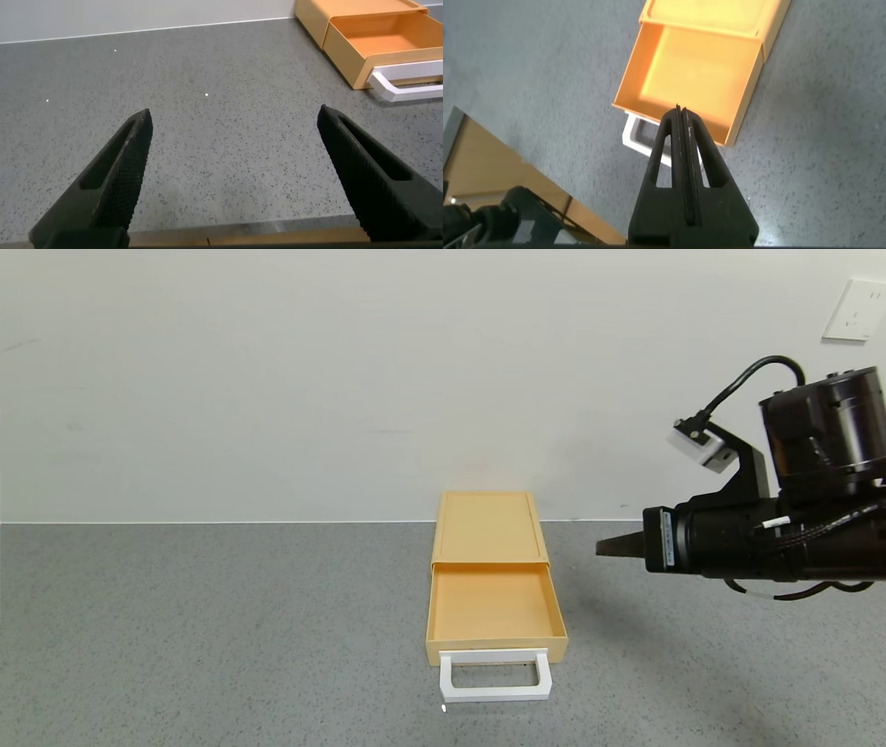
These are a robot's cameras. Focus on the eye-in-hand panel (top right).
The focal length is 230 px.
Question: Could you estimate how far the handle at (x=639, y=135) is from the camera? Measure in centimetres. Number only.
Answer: 41.6

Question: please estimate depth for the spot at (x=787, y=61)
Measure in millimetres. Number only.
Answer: 322

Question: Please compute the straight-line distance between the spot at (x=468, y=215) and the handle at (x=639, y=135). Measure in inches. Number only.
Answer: 16.2

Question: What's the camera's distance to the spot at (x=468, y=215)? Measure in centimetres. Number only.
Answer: 47.1

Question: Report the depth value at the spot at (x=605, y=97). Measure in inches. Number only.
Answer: 18.4

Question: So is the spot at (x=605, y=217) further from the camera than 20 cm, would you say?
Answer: Yes.

